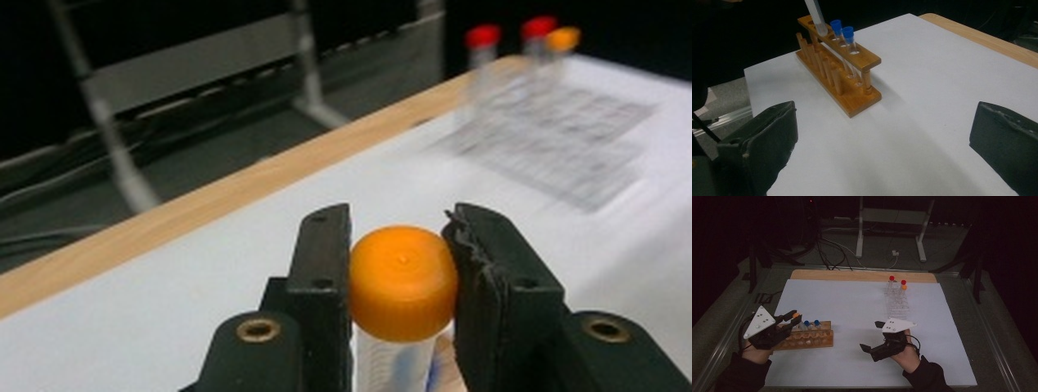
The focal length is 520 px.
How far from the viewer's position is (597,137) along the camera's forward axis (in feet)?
1.375

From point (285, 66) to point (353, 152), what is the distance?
1.990 metres

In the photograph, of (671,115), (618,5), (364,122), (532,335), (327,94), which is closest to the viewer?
(532,335)

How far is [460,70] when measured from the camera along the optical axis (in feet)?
5.461

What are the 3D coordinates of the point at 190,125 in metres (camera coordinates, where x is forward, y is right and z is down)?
(2.149, -0.632, -0.285)

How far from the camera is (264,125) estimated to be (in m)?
2.075

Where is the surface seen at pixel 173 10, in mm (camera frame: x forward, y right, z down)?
(1962, -632, -678)

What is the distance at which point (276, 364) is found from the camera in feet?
0.206

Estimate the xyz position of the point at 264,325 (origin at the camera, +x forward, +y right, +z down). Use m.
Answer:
(0.071, -0.011, 0.018)

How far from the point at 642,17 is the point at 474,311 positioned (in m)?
1.189

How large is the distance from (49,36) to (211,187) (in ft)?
5.614

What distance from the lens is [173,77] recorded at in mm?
1779

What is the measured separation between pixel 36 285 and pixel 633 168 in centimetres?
56.8

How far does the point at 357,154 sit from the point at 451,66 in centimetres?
124.1

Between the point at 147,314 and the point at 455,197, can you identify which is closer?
the point at 147,314

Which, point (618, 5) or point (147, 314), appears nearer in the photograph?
point (147, 314)

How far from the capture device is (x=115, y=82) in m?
1.679

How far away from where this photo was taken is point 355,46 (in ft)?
8.691

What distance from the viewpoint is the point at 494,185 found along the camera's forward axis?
1.634 feet

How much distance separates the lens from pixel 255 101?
7.500ft

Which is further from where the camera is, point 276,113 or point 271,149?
point 276,113

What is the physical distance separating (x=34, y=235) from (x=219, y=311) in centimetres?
148.1

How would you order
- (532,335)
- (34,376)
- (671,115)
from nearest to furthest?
(532,335) < (34,376) < (671,115)
